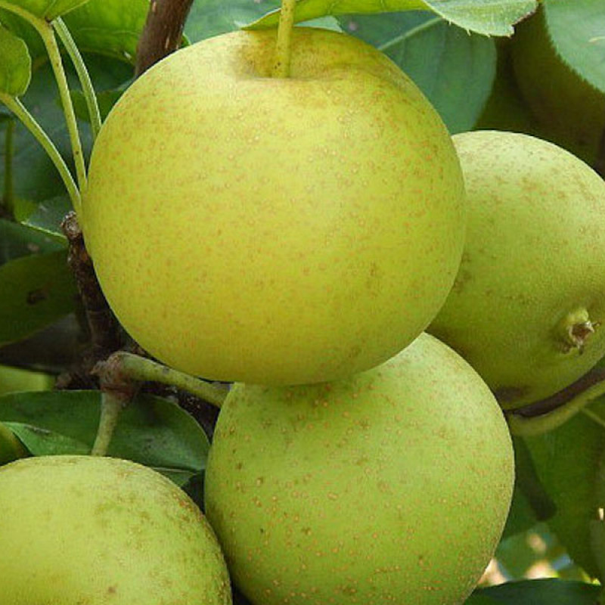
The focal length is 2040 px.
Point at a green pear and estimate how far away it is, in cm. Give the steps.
Pixel: (274, 209)
Edges: (84, 209), (462, 209)
Size in the image = 462 − 84 = 378 px
True size ≈ 7.7 cm
Depth = focal length × true size ÷ size in the image = 2040 × 7.7 ÷ 378 = 41.6 cm
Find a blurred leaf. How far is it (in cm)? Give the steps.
Pixel: (435, 60)
Edges: (346, 17), (487, 98)
Size in the image = √((487 − 346)² + (98 − 17)²) = 163 px
True size ≈ 5.0 cm
Depth = focal length × true size ÷ size in the image = 2040 × 5.0 ÷ 163 = 62.6 cm
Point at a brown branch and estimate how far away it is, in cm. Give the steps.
Pixel: (91, 295)
Edges: (67, 215), (108, 354)
Size in the image = √((108 − 67)² + (354 − 215)²) = 145 px
True size ≈ 3.6 cm
Depth = focal length × true size ÷ size in the image = 2040 × 3.6 ÷ 145 = 50.6 cm
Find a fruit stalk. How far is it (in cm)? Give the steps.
Pixel: (65, 103)
Edges: (45, 21), (80, 213)
Size in the image = √((80 − 45)² + (213 − 21)²) = 195 px
True size ≈ 4.4 cm
Depth = focal length × true size ÷ size in the image = 2040 × 4.4 ÷ 195 = 46.0 cm
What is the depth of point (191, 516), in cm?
45.6
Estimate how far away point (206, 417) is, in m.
0.546
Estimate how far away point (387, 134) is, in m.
0.418
